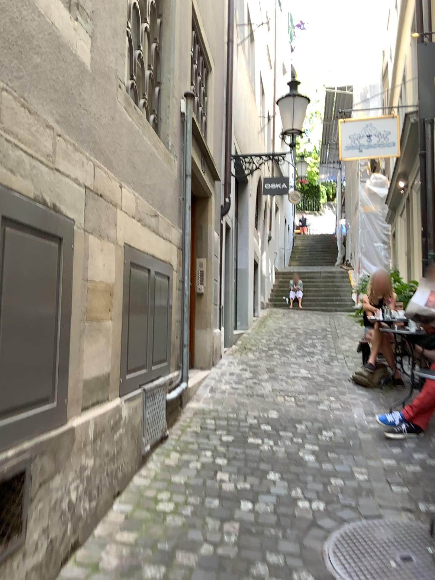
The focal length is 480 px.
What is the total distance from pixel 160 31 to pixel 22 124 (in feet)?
8.87

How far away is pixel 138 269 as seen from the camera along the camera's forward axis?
305cm

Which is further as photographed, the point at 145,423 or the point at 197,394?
the point at 197,394

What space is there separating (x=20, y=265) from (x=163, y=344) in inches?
80.4

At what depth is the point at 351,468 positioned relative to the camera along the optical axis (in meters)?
3.10

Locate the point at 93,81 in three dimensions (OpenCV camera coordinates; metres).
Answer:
(-0.61, -1.00, 2.32)

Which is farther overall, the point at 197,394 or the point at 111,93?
the point at 197,394

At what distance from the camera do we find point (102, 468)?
2.38 metres

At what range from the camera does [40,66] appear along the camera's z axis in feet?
6.00

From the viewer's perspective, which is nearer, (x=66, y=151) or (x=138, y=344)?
(x=66, y=151)

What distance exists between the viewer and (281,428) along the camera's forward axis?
3.80m

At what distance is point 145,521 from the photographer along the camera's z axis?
2.35 meters

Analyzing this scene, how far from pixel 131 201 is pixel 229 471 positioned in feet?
5.77

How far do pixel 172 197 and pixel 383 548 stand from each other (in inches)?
110

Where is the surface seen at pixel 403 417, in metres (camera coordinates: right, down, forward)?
(1.41, 0.98, 3.66)

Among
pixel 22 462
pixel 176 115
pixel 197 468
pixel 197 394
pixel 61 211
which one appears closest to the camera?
pixel 22 462

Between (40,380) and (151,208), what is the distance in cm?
176

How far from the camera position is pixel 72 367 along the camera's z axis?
2096 millimetres

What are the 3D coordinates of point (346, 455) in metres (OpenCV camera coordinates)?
(0.88, 1.15, 3.31)

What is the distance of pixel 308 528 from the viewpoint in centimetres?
240

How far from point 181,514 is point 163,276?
69.2 inches

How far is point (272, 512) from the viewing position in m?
2.53

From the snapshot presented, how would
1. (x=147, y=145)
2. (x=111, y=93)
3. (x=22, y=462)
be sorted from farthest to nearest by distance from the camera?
(x=147, y=145) → (x=111, y=93) → (x=22, y=462)
